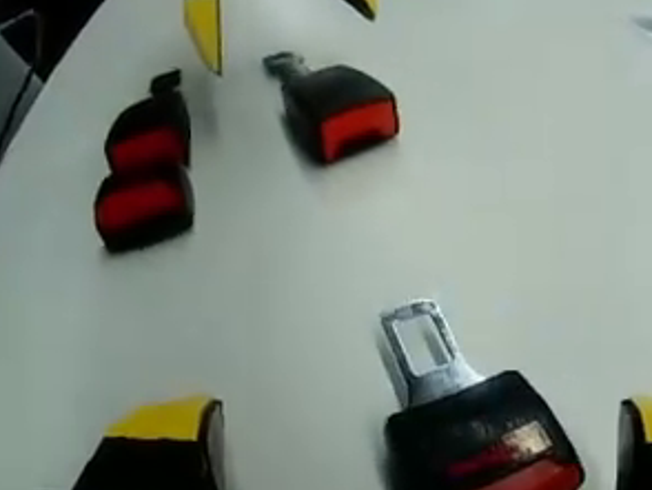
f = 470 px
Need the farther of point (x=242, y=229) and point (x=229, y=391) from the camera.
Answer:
Point (x=242, y=229)
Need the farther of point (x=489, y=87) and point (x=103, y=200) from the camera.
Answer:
Point (x=489, y=87)
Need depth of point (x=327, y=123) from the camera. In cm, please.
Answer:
23.7 cm
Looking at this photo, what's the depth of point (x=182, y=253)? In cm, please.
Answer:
23.3 cm
